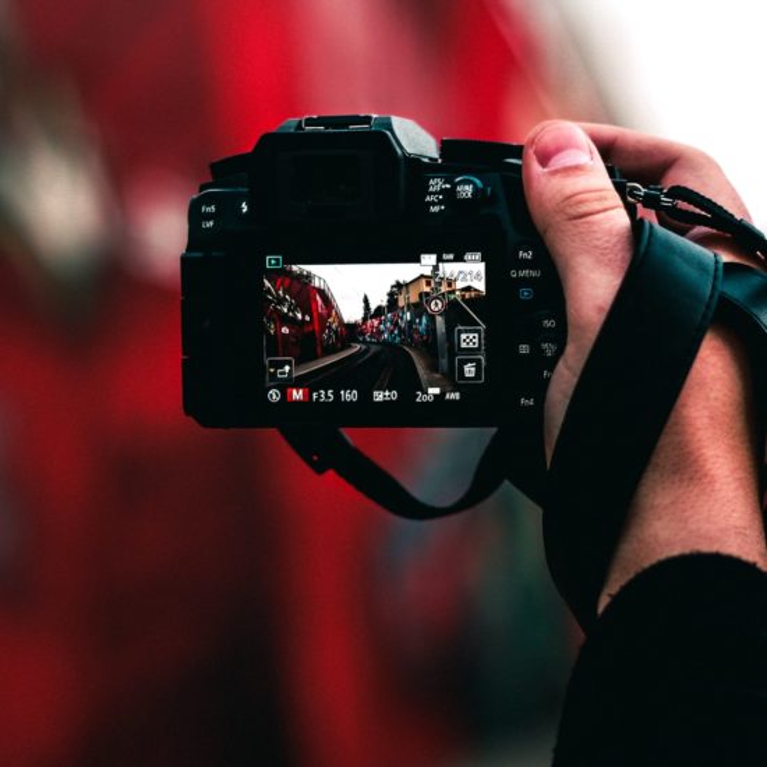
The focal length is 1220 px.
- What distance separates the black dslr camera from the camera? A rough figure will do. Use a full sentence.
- The camera's distance to the black dslr camera comes out to 358 millimeters.
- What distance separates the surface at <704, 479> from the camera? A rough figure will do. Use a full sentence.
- The camera's distance to the surface at <704, 479> comes out to 332 millimeters.
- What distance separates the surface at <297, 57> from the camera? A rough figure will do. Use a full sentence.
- The camera's distance to the surface at <297, 57> comes out to 507 millimeters.
